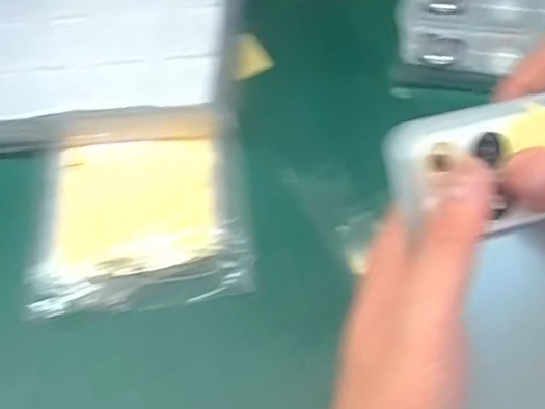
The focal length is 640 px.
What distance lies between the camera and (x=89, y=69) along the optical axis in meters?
0.44

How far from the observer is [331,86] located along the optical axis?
0.45 meters

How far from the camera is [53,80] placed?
0.44 meters

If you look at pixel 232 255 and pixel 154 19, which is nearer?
pixel 232 255

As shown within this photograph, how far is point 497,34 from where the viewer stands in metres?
0.41

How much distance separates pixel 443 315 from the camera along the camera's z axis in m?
0.19

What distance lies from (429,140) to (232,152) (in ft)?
0.75

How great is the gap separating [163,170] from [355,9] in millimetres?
170

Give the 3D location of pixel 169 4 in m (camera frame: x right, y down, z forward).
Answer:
(-0.065, -0.134, 0.449)

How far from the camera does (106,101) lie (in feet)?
1.39

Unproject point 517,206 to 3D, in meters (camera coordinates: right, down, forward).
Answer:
(0.085, 0.001, 0.210)

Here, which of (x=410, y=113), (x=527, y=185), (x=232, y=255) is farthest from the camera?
(x=410, y=113)

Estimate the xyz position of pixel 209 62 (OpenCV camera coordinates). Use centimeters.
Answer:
(-3.7, -9.0, 42.1)

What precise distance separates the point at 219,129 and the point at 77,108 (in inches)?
3.35

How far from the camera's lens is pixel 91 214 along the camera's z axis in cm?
41.6

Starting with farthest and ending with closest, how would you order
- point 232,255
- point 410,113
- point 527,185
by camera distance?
point 410,113
point 232,255
point 527,185

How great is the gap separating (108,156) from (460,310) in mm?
288

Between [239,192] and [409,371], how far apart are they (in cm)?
24.4

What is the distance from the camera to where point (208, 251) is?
385mm

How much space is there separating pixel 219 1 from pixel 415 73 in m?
0.14

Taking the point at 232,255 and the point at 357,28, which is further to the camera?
the point at 357,28

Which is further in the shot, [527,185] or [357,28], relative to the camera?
[357,28]

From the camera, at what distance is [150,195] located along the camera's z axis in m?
0.42
